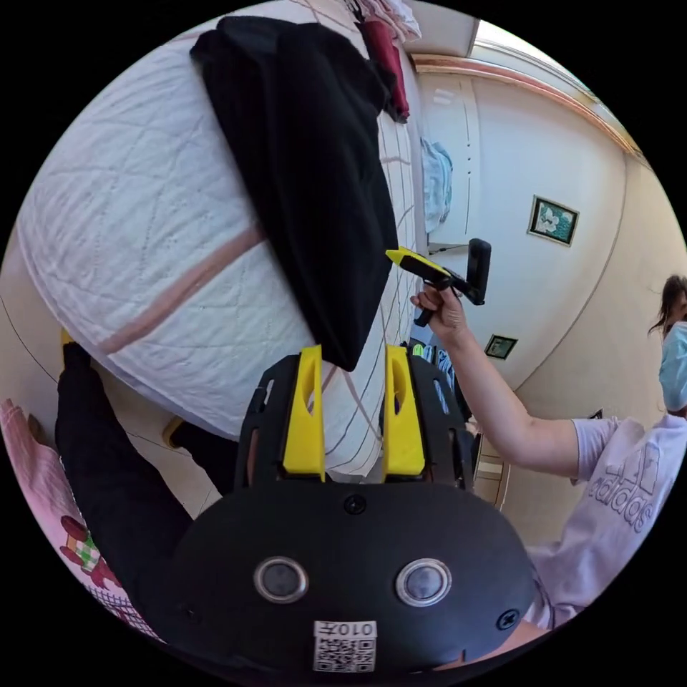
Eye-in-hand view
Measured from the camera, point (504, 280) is 1.846 meters away.
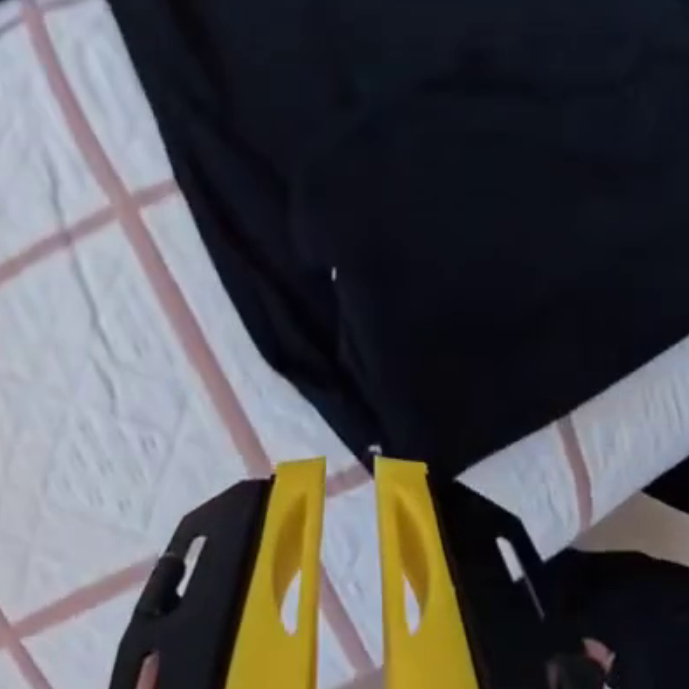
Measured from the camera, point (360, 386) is 0.278 meters away.
